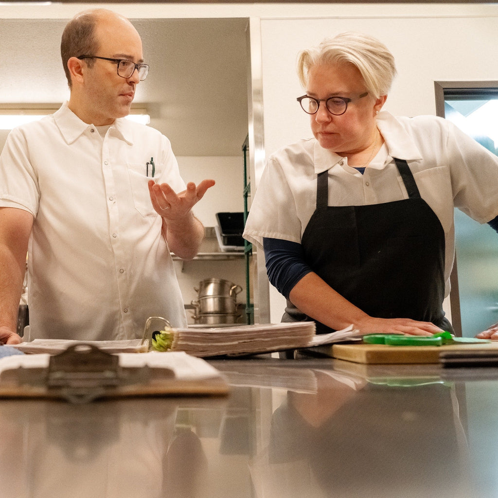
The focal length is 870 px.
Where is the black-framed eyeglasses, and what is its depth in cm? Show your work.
Location: (329, 103)
Edges: (301, 105), (367, 95)
Size in the image = √((367 − 301)² + (105 − 95)²) = 67 px
True size ≈ 13.0 cm
Depth = focal length × true size ÷ size in the image = 870 × 13.0 ÷ 67 = 168.8 cm
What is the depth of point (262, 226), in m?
1.670
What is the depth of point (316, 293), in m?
1.600
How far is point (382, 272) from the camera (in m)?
1.633
